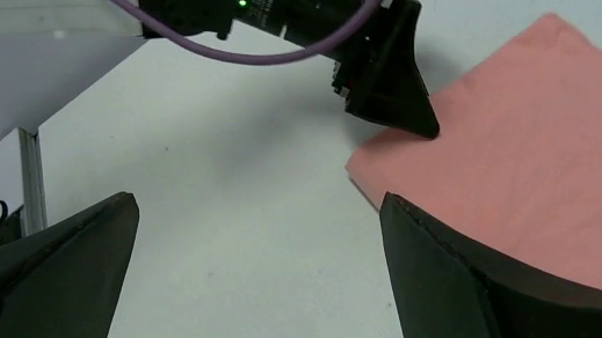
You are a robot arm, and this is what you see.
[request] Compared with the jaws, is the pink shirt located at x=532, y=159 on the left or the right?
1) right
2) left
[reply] 1) right
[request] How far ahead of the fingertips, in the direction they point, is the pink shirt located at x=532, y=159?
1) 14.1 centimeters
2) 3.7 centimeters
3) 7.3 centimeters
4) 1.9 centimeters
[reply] 1) 14.1 centimeters
